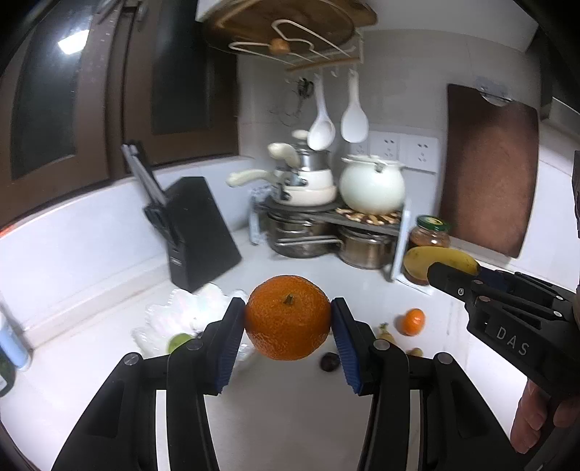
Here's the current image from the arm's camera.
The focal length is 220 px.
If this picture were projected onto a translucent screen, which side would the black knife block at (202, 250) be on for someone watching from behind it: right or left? right
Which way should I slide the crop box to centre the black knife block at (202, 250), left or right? left
